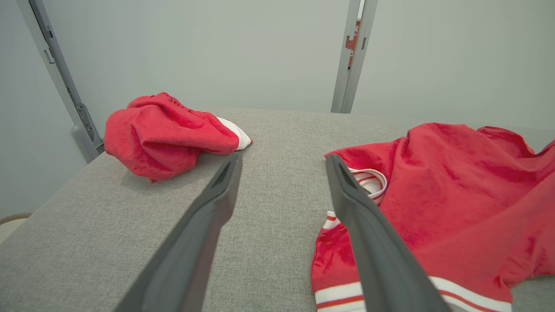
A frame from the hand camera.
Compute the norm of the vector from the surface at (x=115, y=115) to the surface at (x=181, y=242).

24.8 cm

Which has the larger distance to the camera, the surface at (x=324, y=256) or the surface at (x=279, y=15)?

the surface at (x=279, y=15)

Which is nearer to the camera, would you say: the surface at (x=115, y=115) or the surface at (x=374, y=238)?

the surface at (x=374, y=238)

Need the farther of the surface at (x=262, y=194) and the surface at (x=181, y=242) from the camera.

the surface at (x=262, y=194)

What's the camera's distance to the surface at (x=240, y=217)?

22.2 cm

